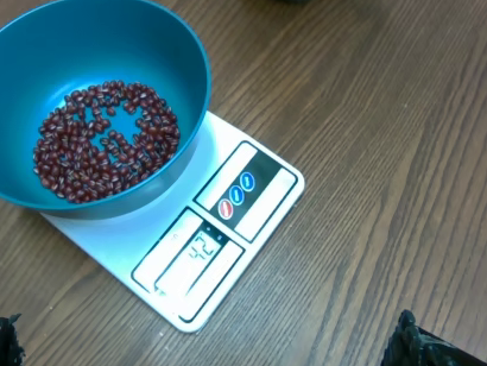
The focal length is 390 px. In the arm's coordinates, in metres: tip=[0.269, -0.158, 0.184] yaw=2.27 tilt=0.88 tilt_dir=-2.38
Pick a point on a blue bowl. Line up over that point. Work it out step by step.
Blue bowl: pixel (94, 38)
Where the gripper would land: (226, 364)
Offset right in the picture ≈ -0.099 m
Offset up in the picture ≈ 0.231 m
Picture right, in the arm's axes = (cos(yaw), sin(yaw)) = (cos(2.27), sin(2.27)) = (-0.644, 0.765)
Picture up, in the arm's axes = (-sin(yaw), cos(yaw)) = (-0.765, -0.644)
Move = offset right * picture right + offset up * picture up = -0.099 * (-0.644, 0.765) + 0.231 * (-0.765, -0.644) = (-0.113, -0.224) m
Goal = tip + move = (0.269, -0.158) + (-0.113, -0.224) = (0.156, -0.382) m
Length of the move = sqrt((-0.113)^2 + (-0.224)^2) = 0.251 m
Lined up to begin with (within 0.02 m)? 0.251 >= 0.02, so no
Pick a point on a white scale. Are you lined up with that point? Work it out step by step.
White scale: pixel (178, 248)
Where the gripper would land: (226, 364)
Offset right in the picture ≈ -0.034 m
Offset up in the picture ≈ 0.077 m
Picture right, in the arm's axes = (cos(yaw), sin(yaw)) = (cos(2.27), sin(2.27)) = (-0.644, 0.765)
Picture up, in the arm's axes = (-sin(yaw), cos(yaw)) = (-0.765, -0.644)
Move = offset right * picture right + offset up * picture up = -0.034 * (-0.644, 0.765) + 0.077 * (-0.765, -0.644) = (-0.037, -0.076) m
Goal = tip + move = (0.269, -0.158) + (-0.037, -0.076) = (0.232, -0.234) m
Length of the move = sqrt((-0.037)^2 + (-0.076)^2) = 0.085 m
Lined up (within 0.02 m)? 0.085 >= 0.02, so no
